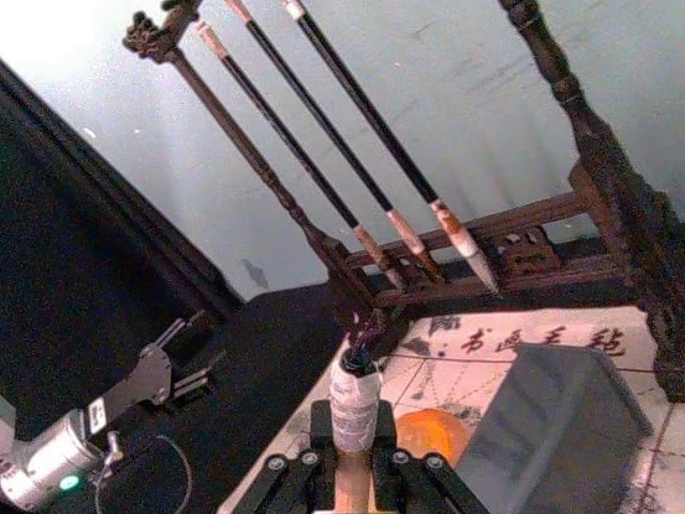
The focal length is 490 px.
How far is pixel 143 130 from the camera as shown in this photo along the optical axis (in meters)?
0.783

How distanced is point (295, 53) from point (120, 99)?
1.375 ft

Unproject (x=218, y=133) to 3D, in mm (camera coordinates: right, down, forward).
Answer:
(-169, -169, 660)

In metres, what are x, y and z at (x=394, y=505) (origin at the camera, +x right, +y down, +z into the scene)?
(0.015, 0.070, 0.136)

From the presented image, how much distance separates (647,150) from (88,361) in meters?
0.950

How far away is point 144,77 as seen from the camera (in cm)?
67.2

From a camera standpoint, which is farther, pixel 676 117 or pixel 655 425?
pixel 676 117

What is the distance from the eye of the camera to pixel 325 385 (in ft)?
1.673

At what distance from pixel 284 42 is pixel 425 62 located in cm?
15.0

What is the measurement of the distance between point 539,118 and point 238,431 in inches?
18.25

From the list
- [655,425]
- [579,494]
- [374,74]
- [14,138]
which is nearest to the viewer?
[579,494]

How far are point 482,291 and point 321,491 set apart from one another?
24.3 centimetres

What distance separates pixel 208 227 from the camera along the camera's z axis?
0.905 meters

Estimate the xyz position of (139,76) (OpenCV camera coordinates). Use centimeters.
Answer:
(-28.6, -25.5, 67.6)

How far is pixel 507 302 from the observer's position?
41.2cm

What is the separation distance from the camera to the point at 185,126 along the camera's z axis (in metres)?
0.703

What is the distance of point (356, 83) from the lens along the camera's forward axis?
28.7cm

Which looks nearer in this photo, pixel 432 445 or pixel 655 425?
pixel 655 425

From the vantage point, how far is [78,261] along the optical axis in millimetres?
927

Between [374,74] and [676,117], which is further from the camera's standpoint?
[374,74]

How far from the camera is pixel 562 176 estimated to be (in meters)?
0.399

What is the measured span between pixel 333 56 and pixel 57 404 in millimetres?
900

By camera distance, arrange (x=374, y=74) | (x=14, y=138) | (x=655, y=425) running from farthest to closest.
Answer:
(x=14, y=138) → (x=374, y=74) → (x=655, y=425)
